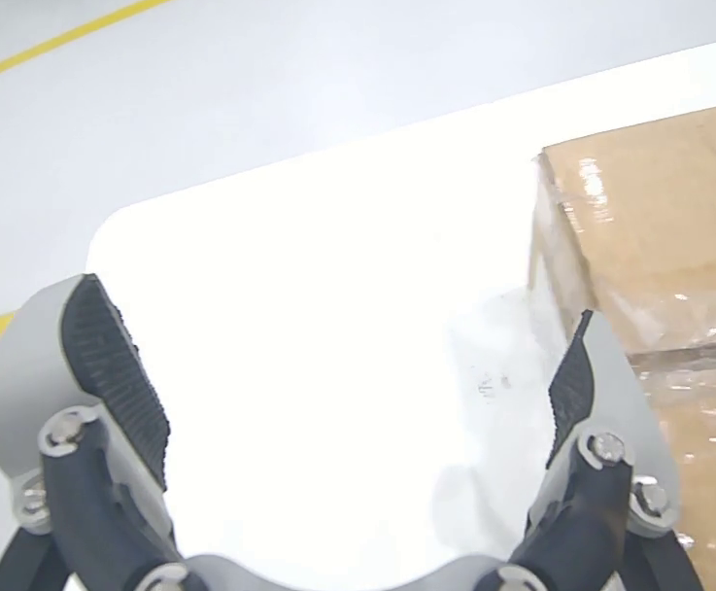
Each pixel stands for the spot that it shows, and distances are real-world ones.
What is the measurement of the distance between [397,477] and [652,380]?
0.690ft

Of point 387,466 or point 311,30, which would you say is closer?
point 387,466

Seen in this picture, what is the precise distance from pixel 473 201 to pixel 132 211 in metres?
0.391

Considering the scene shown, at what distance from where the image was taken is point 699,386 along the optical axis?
0.583 ft

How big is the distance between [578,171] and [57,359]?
0.229 meters

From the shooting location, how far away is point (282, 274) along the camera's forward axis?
448mm

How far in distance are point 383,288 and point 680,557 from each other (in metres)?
0.342

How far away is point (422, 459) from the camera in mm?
347

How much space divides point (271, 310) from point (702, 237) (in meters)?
0.332

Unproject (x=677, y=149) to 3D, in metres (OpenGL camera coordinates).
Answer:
(0.153, 0.070, -0.218)

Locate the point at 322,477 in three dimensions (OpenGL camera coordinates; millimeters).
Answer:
(-28, -141, -359)

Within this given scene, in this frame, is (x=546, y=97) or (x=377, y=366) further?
(x=546, y=97)

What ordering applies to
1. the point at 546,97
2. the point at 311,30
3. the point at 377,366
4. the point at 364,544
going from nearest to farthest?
the point at 364,544, the point at 377,366, the point at 546,97, the point at 311,30

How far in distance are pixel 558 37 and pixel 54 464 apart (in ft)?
5.020

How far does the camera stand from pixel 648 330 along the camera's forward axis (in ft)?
0.626

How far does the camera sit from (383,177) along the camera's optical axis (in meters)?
0.465

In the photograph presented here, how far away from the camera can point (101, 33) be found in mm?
1895

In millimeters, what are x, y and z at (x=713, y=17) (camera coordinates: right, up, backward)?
(937, 732, -1164)

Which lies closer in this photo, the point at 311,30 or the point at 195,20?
the point at 311,30

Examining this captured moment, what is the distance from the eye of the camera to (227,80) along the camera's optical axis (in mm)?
1548

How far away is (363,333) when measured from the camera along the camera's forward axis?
1.314ft

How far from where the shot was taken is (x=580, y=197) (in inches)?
8.69

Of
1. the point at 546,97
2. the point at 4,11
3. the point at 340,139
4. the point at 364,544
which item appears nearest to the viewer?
the point at 364,544
